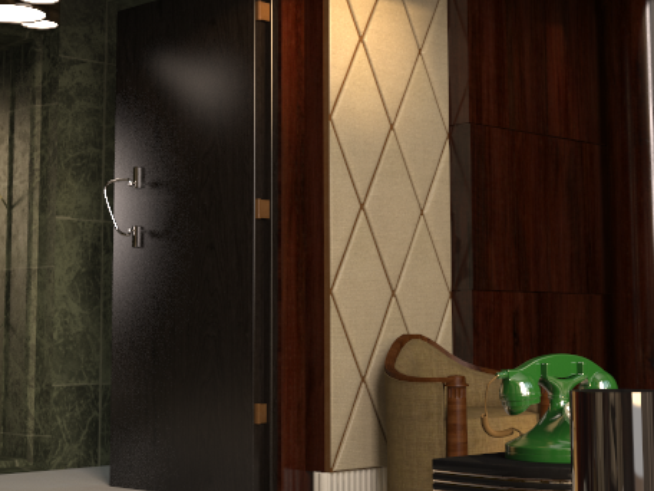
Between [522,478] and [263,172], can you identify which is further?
[263,172]

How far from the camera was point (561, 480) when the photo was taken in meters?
1.51

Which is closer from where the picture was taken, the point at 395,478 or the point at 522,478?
the point at 522,478

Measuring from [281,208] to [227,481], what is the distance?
93 centimetres

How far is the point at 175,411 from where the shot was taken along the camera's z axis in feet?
14.7

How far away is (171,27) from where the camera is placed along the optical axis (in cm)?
461

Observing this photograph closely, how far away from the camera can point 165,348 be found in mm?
4540

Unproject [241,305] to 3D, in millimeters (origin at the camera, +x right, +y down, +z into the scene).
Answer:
(-286, 198, 4279)

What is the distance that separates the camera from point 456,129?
467 cm

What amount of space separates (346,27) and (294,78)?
249 mm

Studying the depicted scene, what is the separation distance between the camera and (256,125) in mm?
4290

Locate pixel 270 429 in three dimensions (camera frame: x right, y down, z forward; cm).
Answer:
(-19, 61, 423)

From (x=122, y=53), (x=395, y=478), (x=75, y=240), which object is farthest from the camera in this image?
(x=75, y=240)

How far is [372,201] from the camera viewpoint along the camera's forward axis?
14.4 feet

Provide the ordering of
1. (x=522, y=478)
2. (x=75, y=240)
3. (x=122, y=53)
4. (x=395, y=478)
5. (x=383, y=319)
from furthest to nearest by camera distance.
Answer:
(x=75, y=240), (x=122, y=53), (x=383, y=319), (x=395, y=478), (x=522, y=478)

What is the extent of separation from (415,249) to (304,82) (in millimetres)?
709

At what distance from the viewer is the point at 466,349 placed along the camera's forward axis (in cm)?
459

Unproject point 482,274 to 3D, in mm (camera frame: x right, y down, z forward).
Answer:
(565, 106, 4620)

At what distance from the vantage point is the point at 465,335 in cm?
459

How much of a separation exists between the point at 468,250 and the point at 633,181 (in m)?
0.76

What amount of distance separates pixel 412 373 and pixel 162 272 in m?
0.99

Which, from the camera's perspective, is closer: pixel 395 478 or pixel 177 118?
pixel 395 478

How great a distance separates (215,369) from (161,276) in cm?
44
